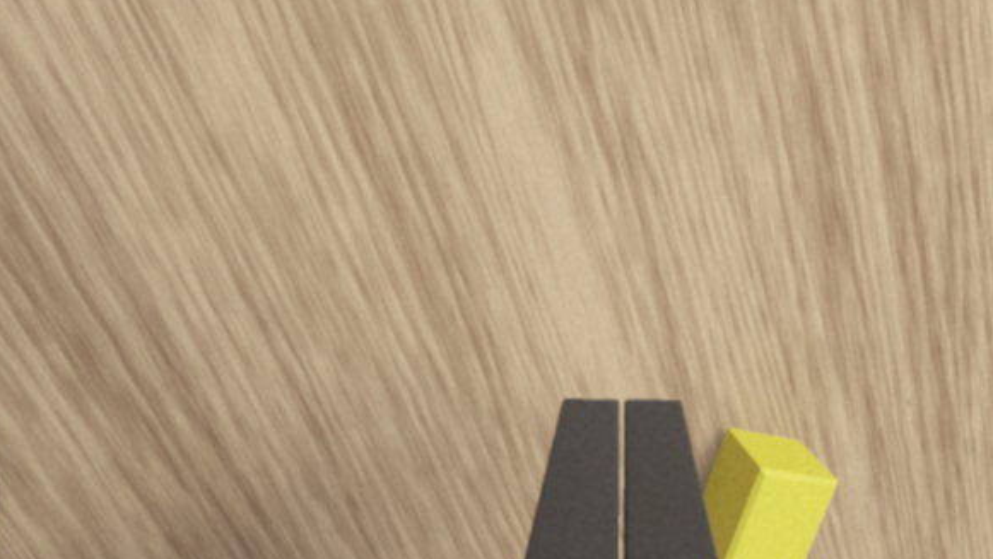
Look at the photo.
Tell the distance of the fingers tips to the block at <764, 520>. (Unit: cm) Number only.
8.1
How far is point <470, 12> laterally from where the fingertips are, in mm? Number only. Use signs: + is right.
-32
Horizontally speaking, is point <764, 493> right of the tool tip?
Yes.
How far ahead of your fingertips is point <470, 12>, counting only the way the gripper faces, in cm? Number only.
6.4
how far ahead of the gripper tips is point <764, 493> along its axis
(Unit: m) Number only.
0.051
